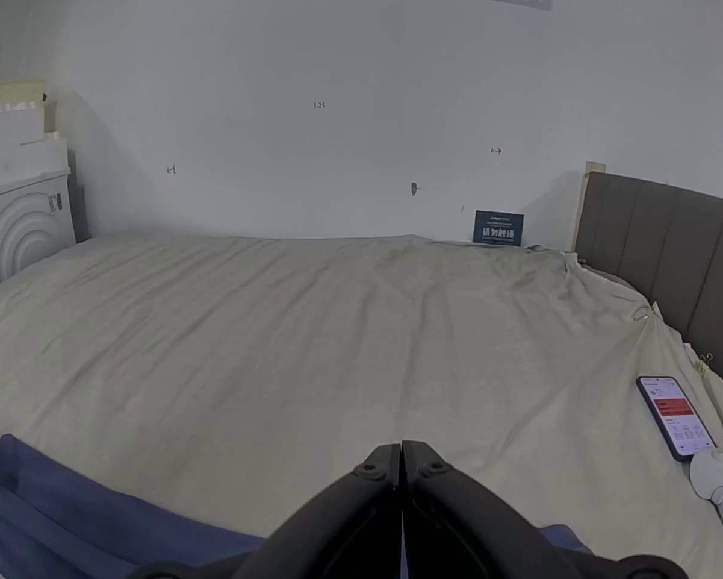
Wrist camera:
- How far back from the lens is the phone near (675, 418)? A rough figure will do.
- 0.31 m or so.
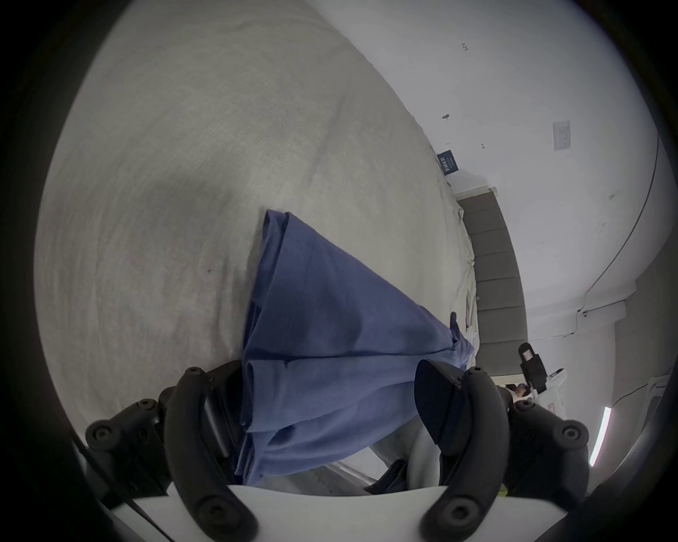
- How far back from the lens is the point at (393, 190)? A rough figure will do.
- 0.27 m or so.
